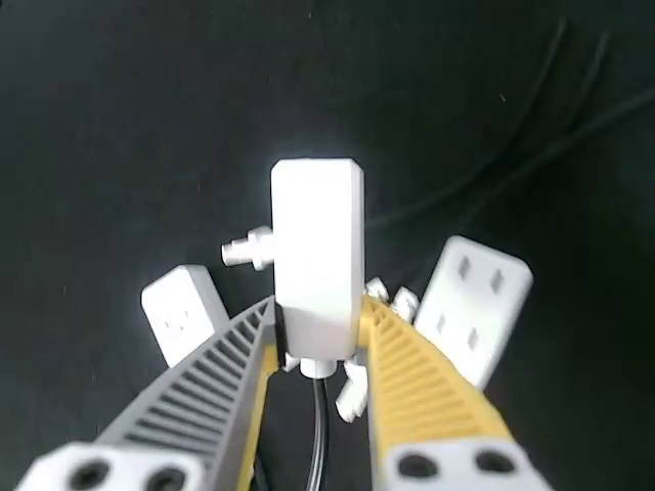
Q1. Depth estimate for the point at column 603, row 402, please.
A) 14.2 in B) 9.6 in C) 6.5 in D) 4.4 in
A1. C

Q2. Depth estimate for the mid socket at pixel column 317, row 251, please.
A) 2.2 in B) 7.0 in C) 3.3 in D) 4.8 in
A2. D

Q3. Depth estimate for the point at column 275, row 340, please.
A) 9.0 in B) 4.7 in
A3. B

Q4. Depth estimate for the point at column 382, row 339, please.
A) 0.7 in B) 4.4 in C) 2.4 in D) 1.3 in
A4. B

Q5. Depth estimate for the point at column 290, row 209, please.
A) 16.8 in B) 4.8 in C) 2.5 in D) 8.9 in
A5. B

